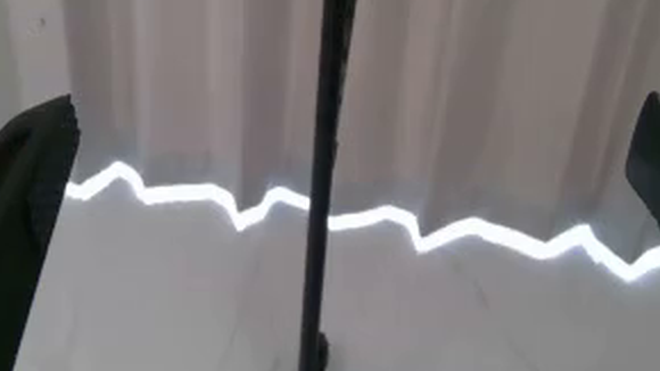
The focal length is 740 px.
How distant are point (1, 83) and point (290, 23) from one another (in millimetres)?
552

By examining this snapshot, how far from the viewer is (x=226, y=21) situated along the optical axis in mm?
1224

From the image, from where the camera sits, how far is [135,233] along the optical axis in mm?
1441

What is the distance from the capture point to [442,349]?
4.261 ft

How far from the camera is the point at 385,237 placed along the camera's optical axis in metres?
1.48

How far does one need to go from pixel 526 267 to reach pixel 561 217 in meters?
0.13

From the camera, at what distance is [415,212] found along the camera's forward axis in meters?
1.38

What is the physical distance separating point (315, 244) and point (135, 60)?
60.1cm

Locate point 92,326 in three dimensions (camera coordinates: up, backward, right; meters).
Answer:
(-0.240, -1.263, -0.406)

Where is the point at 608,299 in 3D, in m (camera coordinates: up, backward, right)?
(-0.210, -1.415, 0.517)

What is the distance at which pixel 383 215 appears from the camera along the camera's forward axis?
146.6 cm

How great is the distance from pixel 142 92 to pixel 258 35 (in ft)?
0.82

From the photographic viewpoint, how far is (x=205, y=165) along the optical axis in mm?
1397

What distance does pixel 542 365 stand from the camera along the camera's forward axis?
4.236 feet

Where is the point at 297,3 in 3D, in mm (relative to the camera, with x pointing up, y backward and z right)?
(313, -1255, -56)

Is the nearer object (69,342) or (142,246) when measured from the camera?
(69,342)

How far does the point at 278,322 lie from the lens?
4.300 feet

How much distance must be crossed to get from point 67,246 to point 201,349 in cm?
35.4

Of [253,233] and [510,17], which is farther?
[253,233]

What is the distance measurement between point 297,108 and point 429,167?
26.1 cm

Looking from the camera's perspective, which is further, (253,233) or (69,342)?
(253,233)
